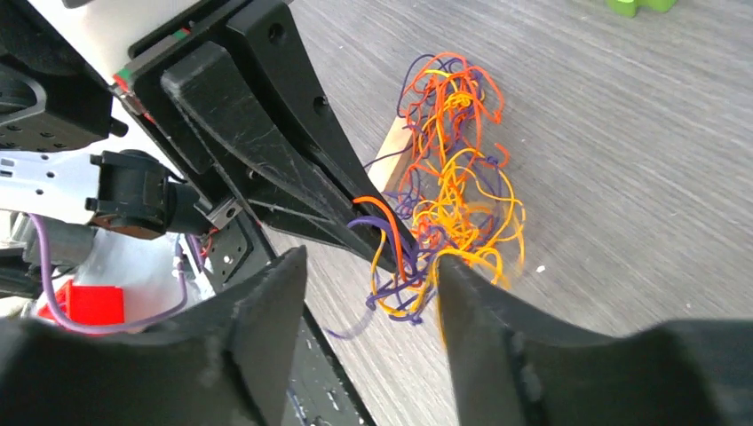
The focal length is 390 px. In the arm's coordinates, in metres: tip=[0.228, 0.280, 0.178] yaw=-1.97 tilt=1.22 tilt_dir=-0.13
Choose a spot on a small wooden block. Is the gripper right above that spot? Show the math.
Small wooden block: at (385, 170)
Going straight down, the gripper lands at: (508, 282)
Error right in the image ≈ -0.096 m
Error up in the image ≈ 0.101 m
Image right, in the arm's axes = (cos(yaw), sin(yaw)) = (cos(-1.97), sin(-1.97)) = (-0.389, -0.921)
Image up, in the arm's axes = (-sin(yaw), cos(yaw)) = (0.921, -0.389)
Move = error right * image right + error up * image up = -0.096 * (-0.389, -0.921) + 0.101 * (0.921, -0.389) = (0.130, 0.049) m
Target = tip + move = (0.228, 0.280) + (0.130, 0.049) = (0.358, 0.329) m
Distance to move = sqrt(0.130^2 + 0.049^2) = 0.139 m
Lined up (within 0.02 m)? 0.139 >= 0.02, so no
